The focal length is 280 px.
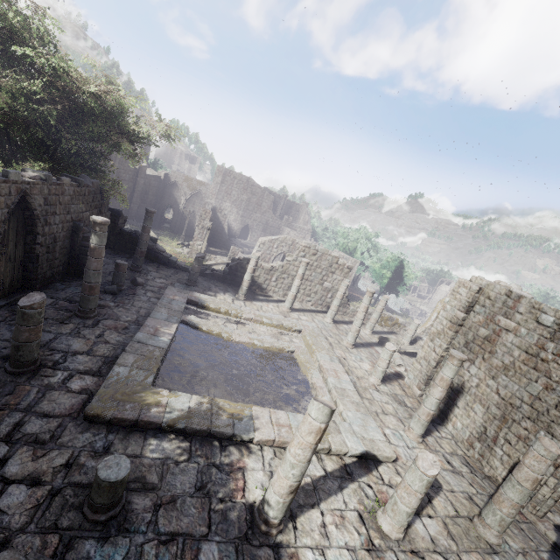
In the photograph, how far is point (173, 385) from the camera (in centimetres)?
970

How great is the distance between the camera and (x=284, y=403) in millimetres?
10914

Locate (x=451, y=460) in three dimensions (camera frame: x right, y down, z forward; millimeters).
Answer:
(6692, 7068, 10953)

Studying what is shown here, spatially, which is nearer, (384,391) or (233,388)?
(233,388)

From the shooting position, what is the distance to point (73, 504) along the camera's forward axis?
17.8ft

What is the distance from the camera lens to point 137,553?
16.6 ft

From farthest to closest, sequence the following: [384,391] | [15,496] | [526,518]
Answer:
[384,391]
[526,518]
[15,496]

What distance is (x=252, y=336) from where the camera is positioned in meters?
15.5

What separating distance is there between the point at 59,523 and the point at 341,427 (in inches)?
309

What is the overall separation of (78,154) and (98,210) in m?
2.87

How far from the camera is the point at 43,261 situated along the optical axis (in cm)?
1166

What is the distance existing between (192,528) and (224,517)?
711 mm

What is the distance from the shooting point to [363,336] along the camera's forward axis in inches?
834

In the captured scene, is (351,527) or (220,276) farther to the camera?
(220,276)

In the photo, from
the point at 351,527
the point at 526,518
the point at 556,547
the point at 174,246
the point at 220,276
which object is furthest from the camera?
the point at 174,246

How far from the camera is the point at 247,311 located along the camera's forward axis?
17.0 metres

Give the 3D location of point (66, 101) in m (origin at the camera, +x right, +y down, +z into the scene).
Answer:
(-8.82, -7.40, 11.59)

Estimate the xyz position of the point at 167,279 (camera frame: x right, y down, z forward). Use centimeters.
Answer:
(-728, -3, 1812)

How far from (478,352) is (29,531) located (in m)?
15.6

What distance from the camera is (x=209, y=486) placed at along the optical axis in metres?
6.63

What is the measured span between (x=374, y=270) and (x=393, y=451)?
3352cm

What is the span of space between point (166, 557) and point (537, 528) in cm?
1166

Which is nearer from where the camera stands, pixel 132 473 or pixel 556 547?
pixel 132 473
